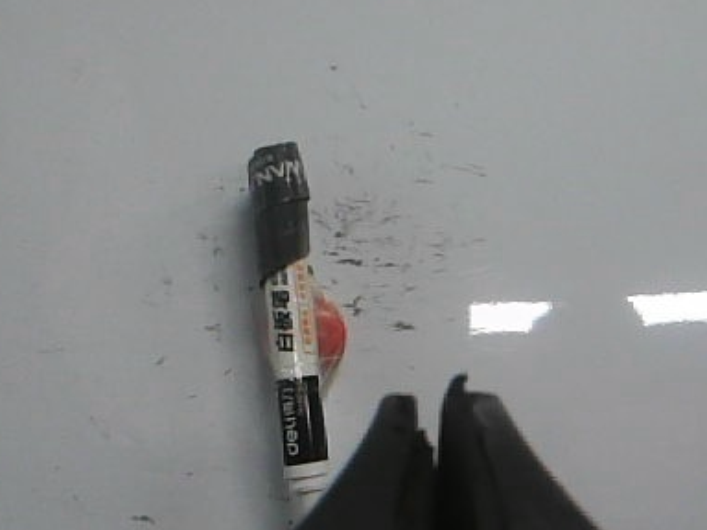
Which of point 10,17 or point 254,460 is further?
point 10,17

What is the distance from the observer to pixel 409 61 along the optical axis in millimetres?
342

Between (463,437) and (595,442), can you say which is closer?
(463,437)

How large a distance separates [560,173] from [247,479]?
159 millimetres

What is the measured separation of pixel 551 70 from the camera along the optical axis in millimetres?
338

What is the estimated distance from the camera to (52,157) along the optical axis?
345mm

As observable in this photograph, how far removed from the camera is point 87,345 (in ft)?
1.10

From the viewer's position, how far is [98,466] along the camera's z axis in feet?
1.08

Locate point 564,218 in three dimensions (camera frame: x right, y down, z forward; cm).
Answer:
(7.9, -1.8, 33.1)

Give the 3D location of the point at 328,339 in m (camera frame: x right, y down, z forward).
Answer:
(-0.008, 0.026, 0.316)

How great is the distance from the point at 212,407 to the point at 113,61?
5.27 inches

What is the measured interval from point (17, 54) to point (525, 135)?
0.627 feet

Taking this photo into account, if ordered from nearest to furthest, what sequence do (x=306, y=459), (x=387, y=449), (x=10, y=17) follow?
1. (x=387, y=449)
2. (x=306, y=459)
3. (x=10, y=17)

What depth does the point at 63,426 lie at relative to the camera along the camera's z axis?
1.089 ft

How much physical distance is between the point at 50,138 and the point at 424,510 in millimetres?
278

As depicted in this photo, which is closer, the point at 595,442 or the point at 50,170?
the point at 595,442

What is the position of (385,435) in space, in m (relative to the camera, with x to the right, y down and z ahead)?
(0.004, 0.021, 0.112)

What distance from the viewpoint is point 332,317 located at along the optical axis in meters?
0.32

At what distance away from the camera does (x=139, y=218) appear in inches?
13.39

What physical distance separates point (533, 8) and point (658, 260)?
10.8 centimetres

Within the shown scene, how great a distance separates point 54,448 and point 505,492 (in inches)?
10.63

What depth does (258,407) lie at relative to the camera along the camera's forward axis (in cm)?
32.9

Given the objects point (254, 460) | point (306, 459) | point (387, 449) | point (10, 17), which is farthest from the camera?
point (10, 17)
